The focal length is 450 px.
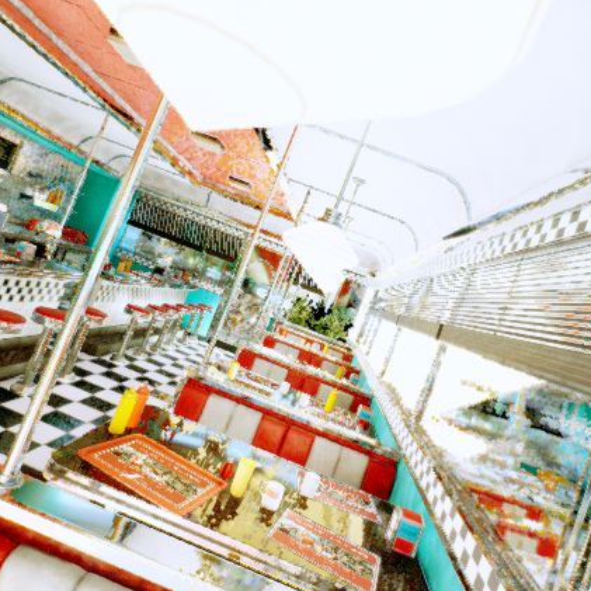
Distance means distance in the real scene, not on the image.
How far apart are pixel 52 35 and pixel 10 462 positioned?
3942 millimetres

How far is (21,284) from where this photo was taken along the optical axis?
4.85 m

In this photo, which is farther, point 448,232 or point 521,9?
point 448,232

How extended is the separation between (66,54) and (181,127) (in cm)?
148

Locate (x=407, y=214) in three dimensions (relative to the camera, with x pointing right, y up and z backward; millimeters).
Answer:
(1240, 905, -4830)

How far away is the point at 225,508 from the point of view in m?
2.04

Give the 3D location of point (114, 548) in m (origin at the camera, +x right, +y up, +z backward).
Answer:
(-0.49, -0.68, -1.29)

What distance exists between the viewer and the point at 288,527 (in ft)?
6.83

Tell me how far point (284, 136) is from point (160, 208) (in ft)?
24.0

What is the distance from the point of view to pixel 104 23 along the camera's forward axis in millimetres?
3254

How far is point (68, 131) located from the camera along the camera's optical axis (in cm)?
720

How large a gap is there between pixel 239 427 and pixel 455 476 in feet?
4.99

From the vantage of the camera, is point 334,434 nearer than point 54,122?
Yes

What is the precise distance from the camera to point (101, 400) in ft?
16.7

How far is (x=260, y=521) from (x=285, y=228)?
7487mm

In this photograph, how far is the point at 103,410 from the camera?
4866 mm

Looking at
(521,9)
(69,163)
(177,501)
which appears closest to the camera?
(521,9)

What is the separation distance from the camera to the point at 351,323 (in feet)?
32.0

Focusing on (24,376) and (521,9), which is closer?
(521,9)

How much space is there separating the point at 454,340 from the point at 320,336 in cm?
655

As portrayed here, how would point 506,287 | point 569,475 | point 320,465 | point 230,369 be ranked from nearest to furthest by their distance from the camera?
point 569,475 < point 506,287 < point 320,465 < point 230,369

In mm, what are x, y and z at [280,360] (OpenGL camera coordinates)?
(-166, -729, -5272)

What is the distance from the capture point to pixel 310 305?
10.3 metres
